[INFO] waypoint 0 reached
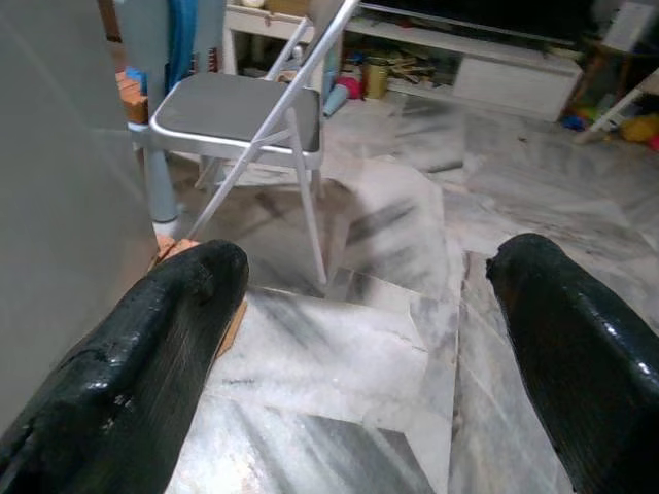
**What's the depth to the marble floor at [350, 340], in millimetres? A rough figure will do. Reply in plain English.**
It's 991 mm away.

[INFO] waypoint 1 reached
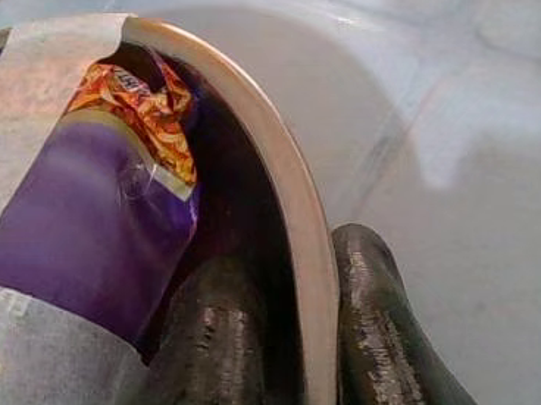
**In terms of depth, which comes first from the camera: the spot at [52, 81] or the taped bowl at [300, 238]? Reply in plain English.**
The taped bowl at [300, 238], by the look of it.

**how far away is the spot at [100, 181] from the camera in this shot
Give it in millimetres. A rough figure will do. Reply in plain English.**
Maybe 102 mm.

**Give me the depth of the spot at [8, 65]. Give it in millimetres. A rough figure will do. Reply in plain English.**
Around 121 mm.

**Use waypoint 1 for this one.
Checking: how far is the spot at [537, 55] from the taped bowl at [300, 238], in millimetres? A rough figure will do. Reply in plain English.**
Close to 71 mm.

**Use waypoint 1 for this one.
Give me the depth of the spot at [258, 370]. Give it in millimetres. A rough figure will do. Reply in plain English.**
67 mm from the camera.

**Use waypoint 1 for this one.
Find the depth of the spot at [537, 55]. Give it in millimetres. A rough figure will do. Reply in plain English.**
Roughly 124 mm from the viewpoint.

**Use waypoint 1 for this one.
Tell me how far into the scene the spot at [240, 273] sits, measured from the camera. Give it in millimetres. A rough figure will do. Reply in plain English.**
Somewhere near 89 mm.

